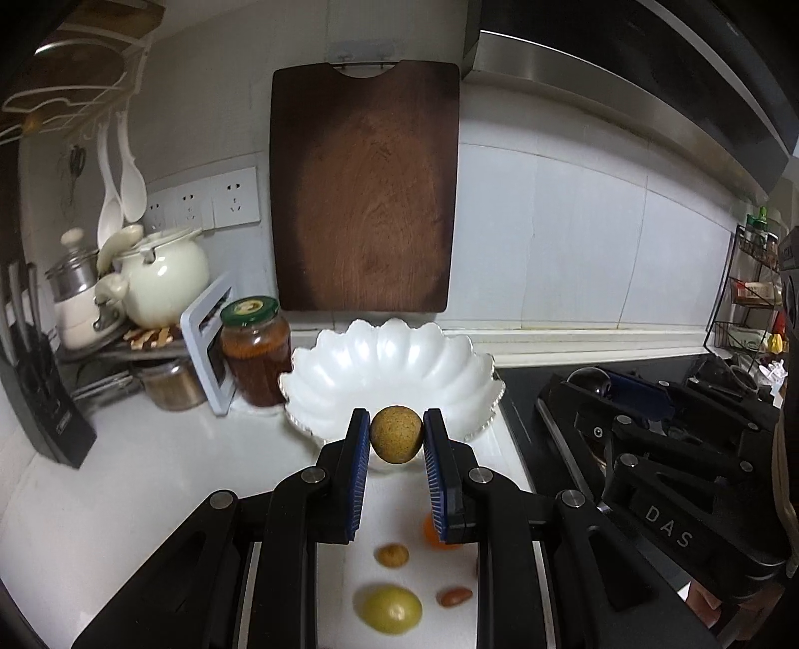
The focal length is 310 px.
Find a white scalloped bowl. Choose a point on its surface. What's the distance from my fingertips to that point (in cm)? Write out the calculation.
Where the fingertips would meet: pixel (395, 418), depth ≈ 13.1 cm
White scalloped bowl: pixel (373, 368), depth ≈ 49.0 cm
Forward = object depth − fingertip depth = 49.0 − 13.1 = 35.9 cm
Right of the fingertips ≈ -3.6 cm
Down from the fingertips ≈ 1.3 cm
Distance = √(forward² + right² + down²) = √(35.9² + (-3.6)² + 1.3²) = 36.1 cm
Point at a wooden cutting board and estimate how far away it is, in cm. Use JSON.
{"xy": [362, 154], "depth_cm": 36.7}
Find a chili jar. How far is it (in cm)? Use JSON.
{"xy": [256, 336], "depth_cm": 36.9}
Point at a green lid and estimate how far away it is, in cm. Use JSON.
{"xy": [250, 309], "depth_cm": 37.5}
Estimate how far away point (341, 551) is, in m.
0.245
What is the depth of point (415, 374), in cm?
48.7
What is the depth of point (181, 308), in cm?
35.7
